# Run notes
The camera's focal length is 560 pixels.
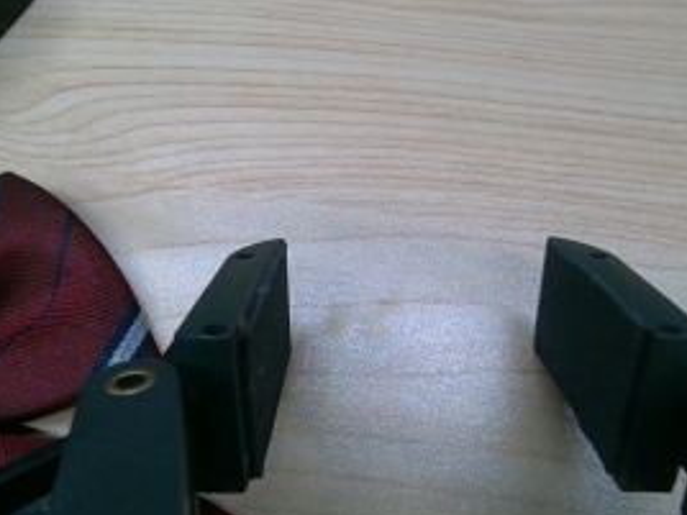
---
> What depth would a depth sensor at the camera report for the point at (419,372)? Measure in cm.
10.7
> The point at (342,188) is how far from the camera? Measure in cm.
13.0
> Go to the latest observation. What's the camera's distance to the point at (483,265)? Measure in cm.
11.8
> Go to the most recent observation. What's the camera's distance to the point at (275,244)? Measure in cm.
9.6
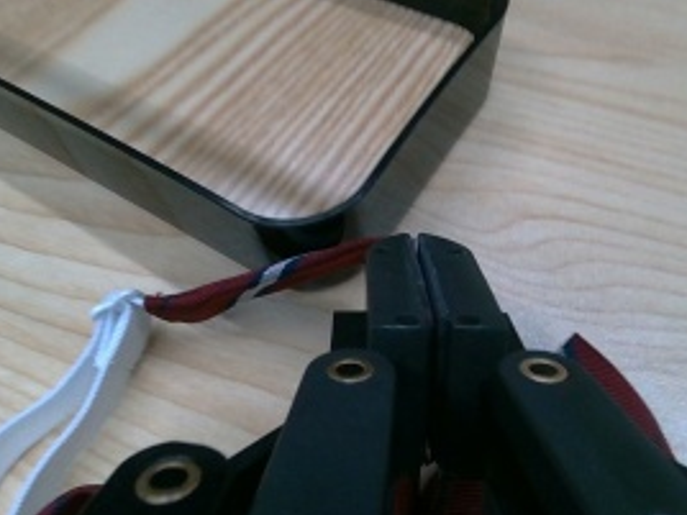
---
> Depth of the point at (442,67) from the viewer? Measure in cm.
15.9
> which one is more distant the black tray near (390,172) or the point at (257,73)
point at (257,73)
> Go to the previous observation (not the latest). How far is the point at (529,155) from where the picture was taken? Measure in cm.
13.2
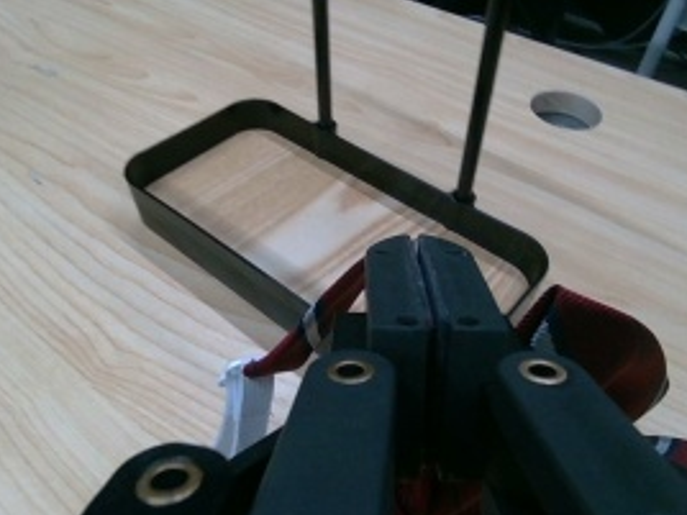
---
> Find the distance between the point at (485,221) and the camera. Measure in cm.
26.6
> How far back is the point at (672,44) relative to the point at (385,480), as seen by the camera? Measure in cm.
170.9
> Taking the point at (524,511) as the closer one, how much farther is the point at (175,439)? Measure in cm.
15.0
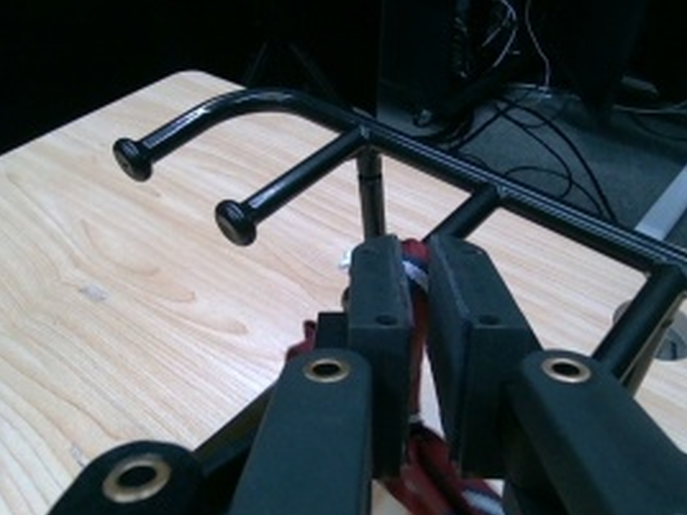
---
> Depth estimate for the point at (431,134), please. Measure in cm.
167.6
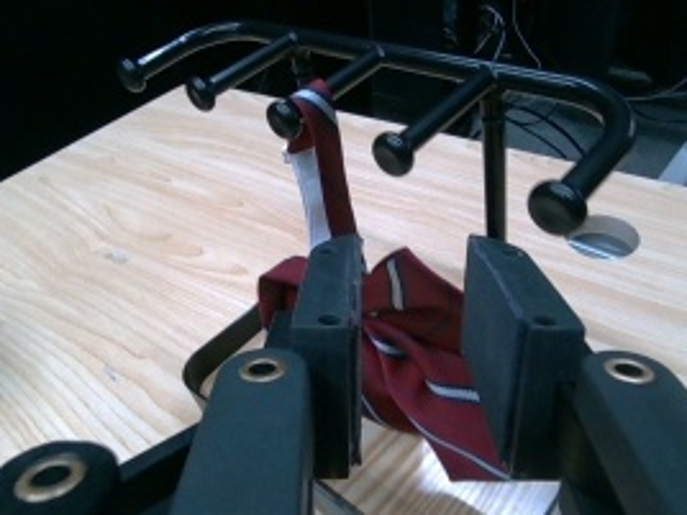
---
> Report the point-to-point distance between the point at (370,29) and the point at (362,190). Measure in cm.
100.5
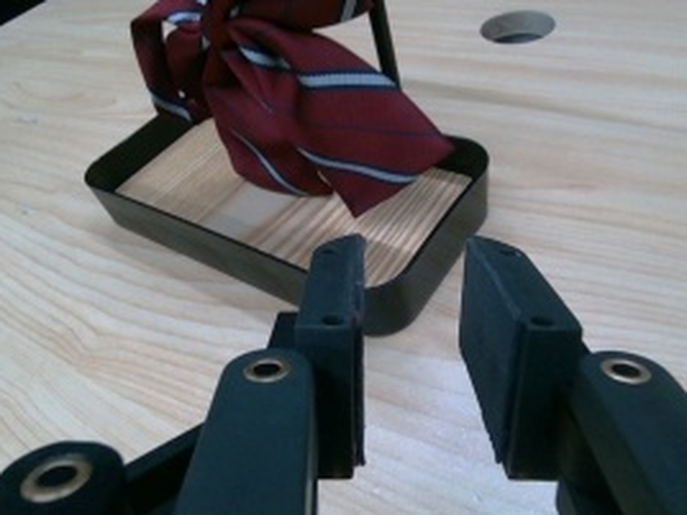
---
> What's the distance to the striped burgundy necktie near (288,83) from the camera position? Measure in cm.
21.4
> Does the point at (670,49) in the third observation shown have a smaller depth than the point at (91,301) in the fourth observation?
no
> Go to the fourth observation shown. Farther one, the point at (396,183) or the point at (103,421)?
point at (396,183)
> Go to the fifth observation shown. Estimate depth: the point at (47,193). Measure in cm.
56.0
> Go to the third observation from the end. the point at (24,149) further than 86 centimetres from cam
no
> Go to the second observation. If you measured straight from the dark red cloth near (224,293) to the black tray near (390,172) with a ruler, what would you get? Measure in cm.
4.6
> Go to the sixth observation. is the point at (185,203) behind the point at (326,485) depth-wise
yes
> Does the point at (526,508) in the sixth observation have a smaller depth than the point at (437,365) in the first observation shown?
no
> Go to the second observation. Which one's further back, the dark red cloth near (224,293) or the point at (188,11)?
point at (188,11)
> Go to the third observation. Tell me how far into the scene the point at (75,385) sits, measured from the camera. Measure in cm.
23.4
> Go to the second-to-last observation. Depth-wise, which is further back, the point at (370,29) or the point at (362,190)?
point at (370,29)
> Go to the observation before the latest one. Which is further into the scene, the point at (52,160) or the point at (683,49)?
point at (683,49)
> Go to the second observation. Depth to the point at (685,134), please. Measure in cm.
15.0
